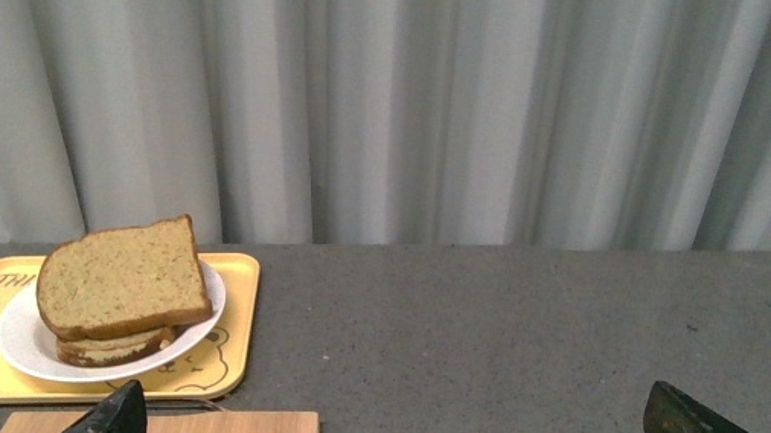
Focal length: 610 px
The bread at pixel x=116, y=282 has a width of 5.3 in.
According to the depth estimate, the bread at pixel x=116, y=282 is 20.2 in from the camera.
